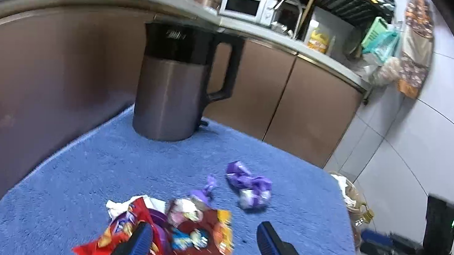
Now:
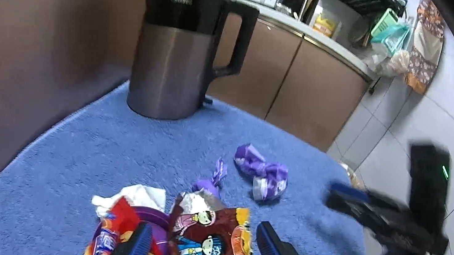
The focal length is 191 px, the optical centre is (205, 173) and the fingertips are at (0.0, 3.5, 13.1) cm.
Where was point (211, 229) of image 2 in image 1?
[199, 225]
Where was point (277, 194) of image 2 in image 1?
[262, 203]
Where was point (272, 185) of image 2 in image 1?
[257, 195]
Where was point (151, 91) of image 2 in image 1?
[153, 116]
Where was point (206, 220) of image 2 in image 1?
[195, 218]
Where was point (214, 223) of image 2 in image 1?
[201, 221]
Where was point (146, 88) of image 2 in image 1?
[148, 114]
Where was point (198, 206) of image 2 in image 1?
[188, 207]
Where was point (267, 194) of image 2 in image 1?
[253, 203]
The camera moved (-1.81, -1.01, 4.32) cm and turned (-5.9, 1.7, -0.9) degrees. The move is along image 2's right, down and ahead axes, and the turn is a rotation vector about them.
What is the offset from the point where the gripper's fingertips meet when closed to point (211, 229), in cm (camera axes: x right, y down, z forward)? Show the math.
In image 1: (199, 225)
Lens distortion: small
With the camera's turn undone = (199, 225) rotated by (5.9, -1.7, 0.9) degrees = (193, 204)
Disparity in y = 204 − 229 = -25 px
Pixels from centre = 204 − 173 = 31 px
Depth = (focal length × move down − pixels from centre × move ahead) / disparity = (191 × (-1.01) − 31 × 4.32) / (-25) = (-192.91 − 133.92) / (-25) = -326.83 / (-25) = 13.1 cm
Right of the camera ≈ 0.4 cm
Down from the camera ≈ 4.0 cm
Offset = (right, down, depth) − fingertips = (0.4, 4.0, 13.1) − (0.0, 3.5, 13.1) = (0.4, 0.5, 0.0) cm
Is that point where the fingertips would close? yes
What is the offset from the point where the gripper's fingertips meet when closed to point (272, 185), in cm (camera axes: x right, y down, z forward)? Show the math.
In image 1: (257, 195)
Lens distortion: small
With the camera's turn undone = (257, 195) rotated by (5.9, -1.7, 0.9) degrees = (250, 176)
Disparity in x = 250 − 272 = -22 px
Pixels from centre = 250 − 205 = 45 px
Depth = (focal length × move right − pixels from centre × move ahead) / disparity = (191 × (-1.81) − 45 × 4.32) / (-22) = (-345.71 − 194.4) / (-22) = -540.11 / (-22) = 24.6 cm
Right of the camera ≈ 9.0 cm
Down from the camera ≈ 1.6 cm
Offset = (right, down, depth) − fingertips = (9.0, 1.6, 24.6) − (0.0, 3.5, 13.1) = (9.0, -1.9, 11.5) cm
Is that point where the fingertips would close? no
